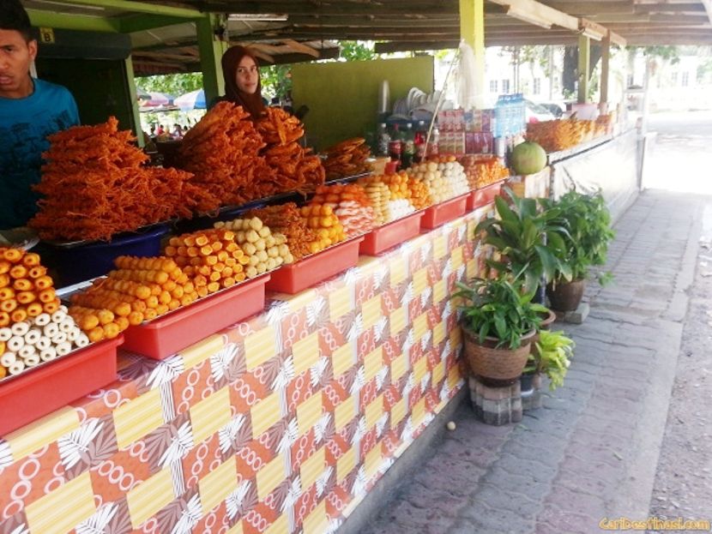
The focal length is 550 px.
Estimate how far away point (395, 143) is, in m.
4.559
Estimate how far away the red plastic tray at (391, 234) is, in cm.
275.4
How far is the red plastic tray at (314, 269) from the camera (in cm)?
221.3
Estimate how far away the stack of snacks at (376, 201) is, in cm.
271.3
